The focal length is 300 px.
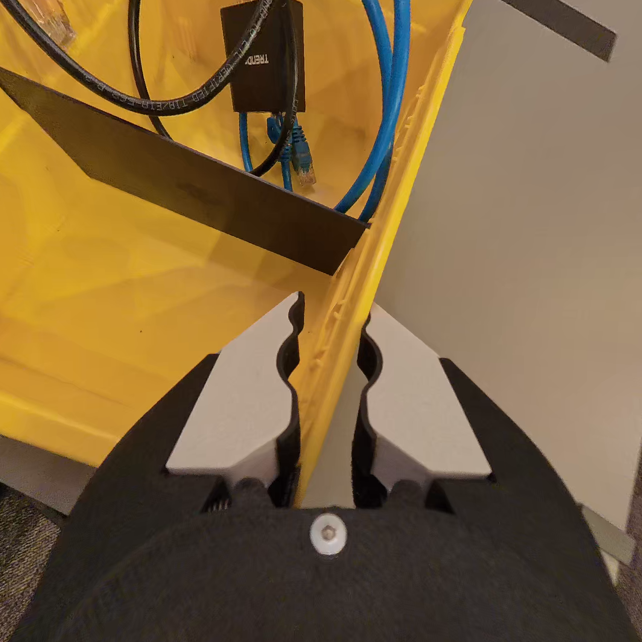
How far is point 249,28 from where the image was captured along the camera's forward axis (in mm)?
134

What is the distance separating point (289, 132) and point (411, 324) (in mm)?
148

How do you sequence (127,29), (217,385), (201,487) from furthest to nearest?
(127,29), (217,385), (201,487)

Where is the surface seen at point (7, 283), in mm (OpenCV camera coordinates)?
(-186, -22, 185)

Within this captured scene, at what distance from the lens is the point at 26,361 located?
0.599 ft

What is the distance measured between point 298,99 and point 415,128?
8.9 centimetres

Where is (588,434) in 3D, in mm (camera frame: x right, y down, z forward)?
(198, 84, 219)

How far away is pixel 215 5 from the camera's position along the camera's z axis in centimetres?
20.6

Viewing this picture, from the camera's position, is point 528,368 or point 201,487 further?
point 528,368

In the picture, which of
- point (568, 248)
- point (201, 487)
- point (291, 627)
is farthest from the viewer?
point (568, 248)

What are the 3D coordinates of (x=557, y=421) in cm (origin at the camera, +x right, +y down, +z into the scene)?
(17.5, 7.5, 21.8)

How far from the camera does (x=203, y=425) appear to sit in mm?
72

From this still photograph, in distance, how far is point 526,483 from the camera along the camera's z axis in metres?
0.060

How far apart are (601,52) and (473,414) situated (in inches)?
18.47

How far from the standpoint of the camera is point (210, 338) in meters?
0.199

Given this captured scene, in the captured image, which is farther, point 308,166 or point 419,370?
point 308,166

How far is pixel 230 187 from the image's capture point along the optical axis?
0.160 m

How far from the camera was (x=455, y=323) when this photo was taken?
0.744ft

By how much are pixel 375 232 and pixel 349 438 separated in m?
0.133

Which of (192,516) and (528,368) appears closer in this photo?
(192,516)

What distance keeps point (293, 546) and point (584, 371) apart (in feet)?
0.911

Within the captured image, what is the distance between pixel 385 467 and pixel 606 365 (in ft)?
0.875

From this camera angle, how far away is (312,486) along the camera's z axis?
0.189 meters
